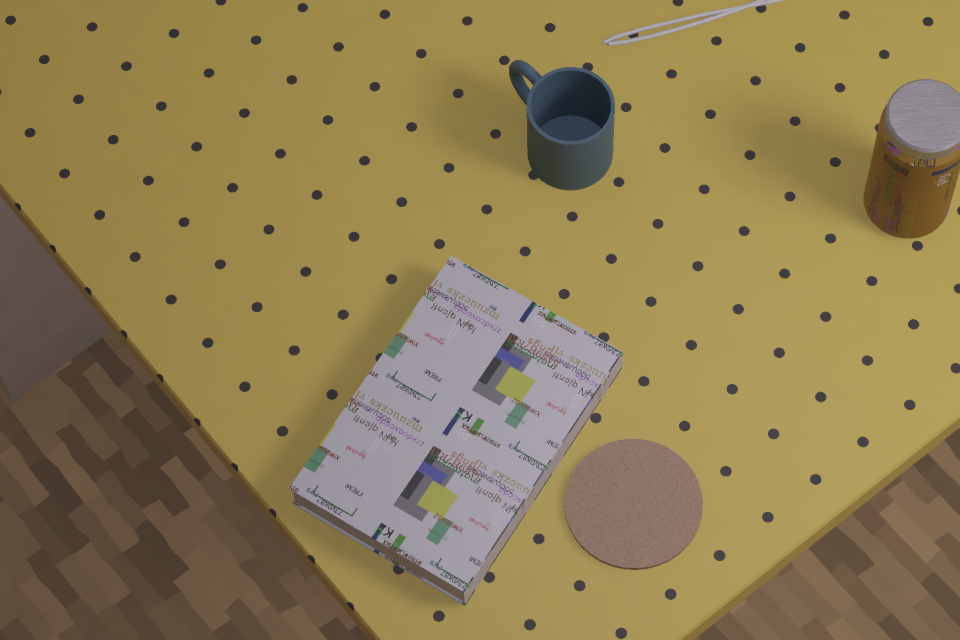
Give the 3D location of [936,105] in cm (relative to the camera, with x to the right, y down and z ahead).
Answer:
(33.2, -15.6, 207.0)

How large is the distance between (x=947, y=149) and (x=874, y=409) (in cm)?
20.7

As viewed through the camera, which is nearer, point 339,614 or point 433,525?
point 433,525

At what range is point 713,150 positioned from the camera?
2221 millimetres

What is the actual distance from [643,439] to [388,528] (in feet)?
0.673

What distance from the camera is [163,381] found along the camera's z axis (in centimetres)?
215.1

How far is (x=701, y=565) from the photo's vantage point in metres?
2.079

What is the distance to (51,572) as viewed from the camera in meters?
2.944

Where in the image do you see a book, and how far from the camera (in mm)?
(457, 429), 2095 mm

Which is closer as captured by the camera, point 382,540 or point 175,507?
point 382,540

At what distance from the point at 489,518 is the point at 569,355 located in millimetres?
142

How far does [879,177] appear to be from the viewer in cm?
212.3

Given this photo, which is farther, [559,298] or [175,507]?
[175,507]

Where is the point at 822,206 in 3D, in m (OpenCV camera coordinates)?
(0.265, -0.088, 2.199)

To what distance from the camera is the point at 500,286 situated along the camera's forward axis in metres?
2.143

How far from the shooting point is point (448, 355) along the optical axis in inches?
83.48

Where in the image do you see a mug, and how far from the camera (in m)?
[566, 124], 2.229 m

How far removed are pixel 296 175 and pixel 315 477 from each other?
0.268 m

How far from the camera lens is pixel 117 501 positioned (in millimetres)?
2975
